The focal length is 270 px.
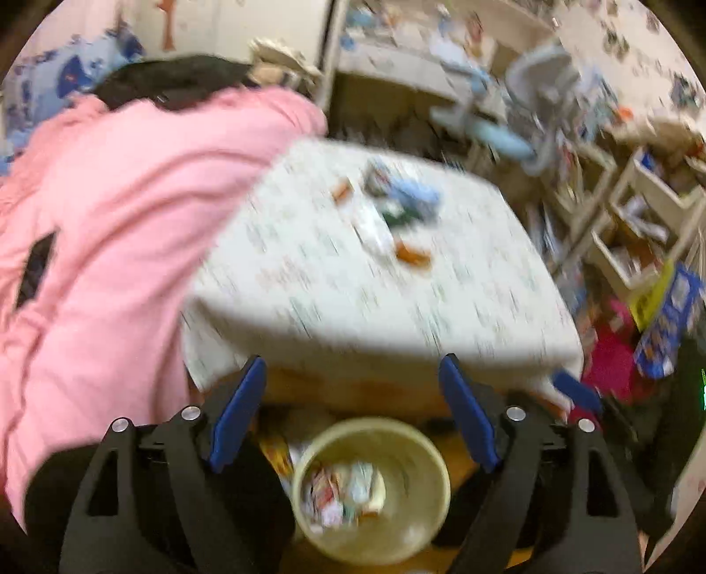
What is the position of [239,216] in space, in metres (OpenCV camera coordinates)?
(-0.142, -0.091, 0.320)

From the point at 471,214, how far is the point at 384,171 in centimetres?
18.7

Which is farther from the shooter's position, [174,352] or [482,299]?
[482,299]

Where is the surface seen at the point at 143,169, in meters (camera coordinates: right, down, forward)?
(-0.273, -0.155, 0.255)

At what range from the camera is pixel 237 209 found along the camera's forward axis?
1.081 ft

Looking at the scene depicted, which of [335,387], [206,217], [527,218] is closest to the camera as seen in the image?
[206,217]

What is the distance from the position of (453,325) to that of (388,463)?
1.185ft

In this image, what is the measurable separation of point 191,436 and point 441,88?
1517 millimetres

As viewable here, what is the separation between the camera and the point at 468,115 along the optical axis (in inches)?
27.49

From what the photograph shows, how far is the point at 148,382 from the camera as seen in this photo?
0.164 metres

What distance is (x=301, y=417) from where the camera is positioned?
0.531 meters

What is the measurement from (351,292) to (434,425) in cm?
46.0

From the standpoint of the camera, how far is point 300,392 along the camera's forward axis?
42.8 cm

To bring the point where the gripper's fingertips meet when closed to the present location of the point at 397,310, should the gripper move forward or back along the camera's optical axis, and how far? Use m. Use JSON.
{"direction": "forward", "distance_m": 0.134}

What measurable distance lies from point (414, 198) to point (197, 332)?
1.090ft

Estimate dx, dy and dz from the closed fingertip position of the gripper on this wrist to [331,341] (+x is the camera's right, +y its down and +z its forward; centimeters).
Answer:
(-1.8, 1.6, 11.8)

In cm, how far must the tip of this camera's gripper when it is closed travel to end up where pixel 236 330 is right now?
16.1

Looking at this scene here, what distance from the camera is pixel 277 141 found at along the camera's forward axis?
0.504m

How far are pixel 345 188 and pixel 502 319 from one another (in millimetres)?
295

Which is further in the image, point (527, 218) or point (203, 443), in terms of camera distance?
point (527, 218)

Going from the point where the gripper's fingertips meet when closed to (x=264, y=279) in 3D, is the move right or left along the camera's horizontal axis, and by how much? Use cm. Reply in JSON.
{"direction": "left", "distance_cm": 8.4}

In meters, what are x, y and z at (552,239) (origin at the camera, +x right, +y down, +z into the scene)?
(0.830, -0.197, 0.884)

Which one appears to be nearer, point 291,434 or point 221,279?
point 221,279

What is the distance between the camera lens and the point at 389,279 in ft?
0.966

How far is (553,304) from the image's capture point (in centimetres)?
31.8

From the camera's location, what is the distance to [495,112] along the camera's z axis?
3.544ft

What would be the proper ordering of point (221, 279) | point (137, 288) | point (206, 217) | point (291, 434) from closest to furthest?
1. point (137, 288)
2. point (221, 279)
3. point (206, 217)
4. point (291, 434)
